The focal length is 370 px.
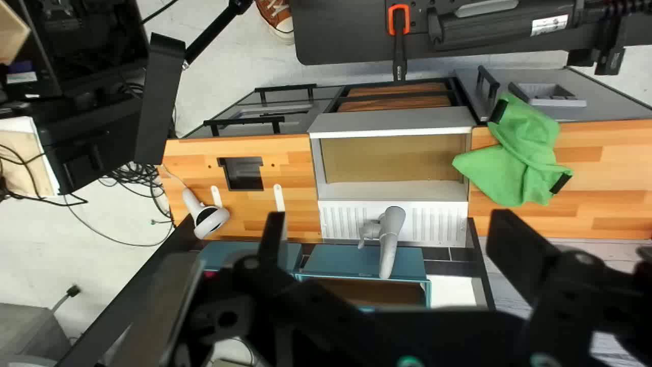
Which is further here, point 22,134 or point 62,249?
point 62,249

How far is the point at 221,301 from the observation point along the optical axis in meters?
0.11

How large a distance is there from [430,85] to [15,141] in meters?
1.27

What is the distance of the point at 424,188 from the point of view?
88.0 centimetres

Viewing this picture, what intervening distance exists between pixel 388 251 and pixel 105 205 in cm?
173.2

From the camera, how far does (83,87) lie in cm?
119.4

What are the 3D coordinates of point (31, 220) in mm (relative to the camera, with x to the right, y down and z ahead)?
(-1639, 197, 2072)

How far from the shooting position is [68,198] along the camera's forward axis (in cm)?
193.1

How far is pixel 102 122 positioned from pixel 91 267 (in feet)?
4.04

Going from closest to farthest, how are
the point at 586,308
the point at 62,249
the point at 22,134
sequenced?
the point at 586,308 → the point at 22,134 → the point at 62,249

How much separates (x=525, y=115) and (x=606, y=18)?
22.4 centimetres

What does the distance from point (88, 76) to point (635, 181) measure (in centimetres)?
149.8

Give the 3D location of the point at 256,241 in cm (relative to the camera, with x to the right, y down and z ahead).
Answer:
(-18.4, 14.9, 97.5)

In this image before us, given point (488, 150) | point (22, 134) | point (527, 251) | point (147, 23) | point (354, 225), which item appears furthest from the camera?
point (147, 23)

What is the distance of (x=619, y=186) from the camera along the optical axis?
731 mm

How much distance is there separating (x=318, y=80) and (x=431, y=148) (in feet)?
2.16

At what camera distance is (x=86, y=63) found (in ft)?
4.01

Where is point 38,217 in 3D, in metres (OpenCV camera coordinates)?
(-1.580, 0.181, 2.050)

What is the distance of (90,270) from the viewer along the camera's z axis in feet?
7.04

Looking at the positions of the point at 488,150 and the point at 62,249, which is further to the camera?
the point at 62,249

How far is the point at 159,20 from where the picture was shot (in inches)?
56.57

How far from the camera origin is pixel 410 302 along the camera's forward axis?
2.439ft
